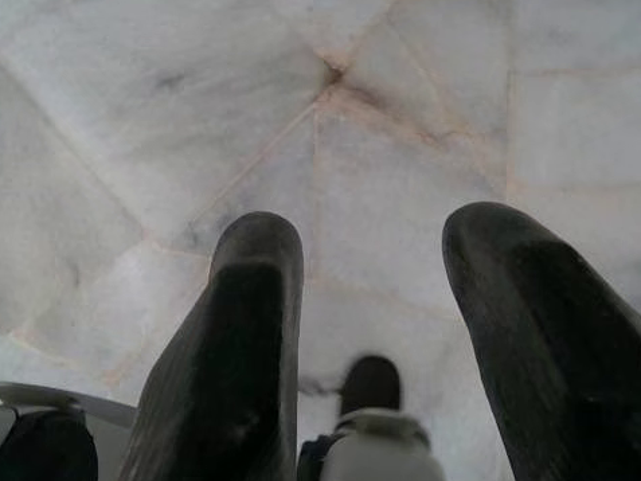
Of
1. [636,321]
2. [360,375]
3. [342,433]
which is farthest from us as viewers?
[360,375]

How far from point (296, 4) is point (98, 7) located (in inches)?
10.74

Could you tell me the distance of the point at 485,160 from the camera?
0.660m

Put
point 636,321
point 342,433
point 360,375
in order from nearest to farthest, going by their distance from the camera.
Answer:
point 636,321, point 342,433, point 360,375

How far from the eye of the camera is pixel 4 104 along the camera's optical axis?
0.723 metres

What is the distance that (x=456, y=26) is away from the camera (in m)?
0.680

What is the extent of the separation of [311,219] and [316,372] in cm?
18.2

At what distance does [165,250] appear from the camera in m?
0.682

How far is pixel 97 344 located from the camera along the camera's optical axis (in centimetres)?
67.8

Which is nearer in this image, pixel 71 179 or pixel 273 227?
pixel 273 227

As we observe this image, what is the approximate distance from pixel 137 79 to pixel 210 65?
3.92 inches

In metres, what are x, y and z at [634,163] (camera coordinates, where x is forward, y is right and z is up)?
(0.653, 0.378, 0.093)

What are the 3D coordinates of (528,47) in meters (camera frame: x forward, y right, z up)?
(0.672, 0.261, 0.241)

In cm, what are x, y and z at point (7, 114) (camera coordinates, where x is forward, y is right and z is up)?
(72.1, -42.2, 16.9)

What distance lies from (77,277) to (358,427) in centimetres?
52.5

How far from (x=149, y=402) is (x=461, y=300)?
7.3 cm

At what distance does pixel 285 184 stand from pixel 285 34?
200mm

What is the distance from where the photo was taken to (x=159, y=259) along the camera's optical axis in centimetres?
68.1

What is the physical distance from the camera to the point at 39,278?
0.694m

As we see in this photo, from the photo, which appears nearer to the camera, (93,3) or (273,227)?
(273,227)

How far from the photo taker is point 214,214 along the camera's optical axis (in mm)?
681

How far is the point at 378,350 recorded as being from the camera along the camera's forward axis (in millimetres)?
645

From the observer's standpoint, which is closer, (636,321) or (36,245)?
(636,321)
